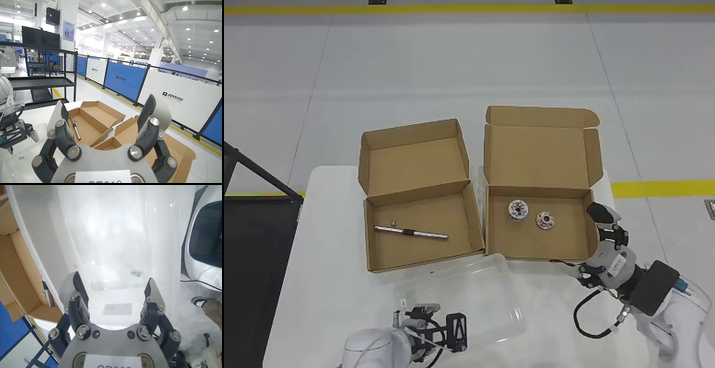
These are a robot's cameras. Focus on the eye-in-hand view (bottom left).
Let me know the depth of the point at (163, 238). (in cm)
14.7
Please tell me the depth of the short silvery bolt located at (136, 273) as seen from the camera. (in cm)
18.7
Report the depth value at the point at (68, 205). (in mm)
163
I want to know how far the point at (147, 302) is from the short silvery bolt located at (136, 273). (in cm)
10.8
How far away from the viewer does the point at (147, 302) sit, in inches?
3.4
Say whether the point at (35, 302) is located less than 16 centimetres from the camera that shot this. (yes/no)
No
